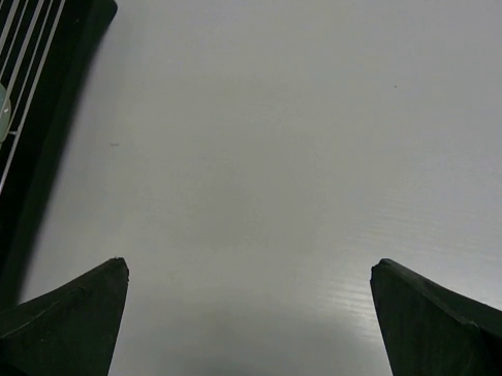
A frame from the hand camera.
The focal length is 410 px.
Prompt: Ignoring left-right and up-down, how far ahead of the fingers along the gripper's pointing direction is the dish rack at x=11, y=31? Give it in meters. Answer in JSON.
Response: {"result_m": 0.316}

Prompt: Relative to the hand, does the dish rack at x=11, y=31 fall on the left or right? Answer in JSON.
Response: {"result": "left"}

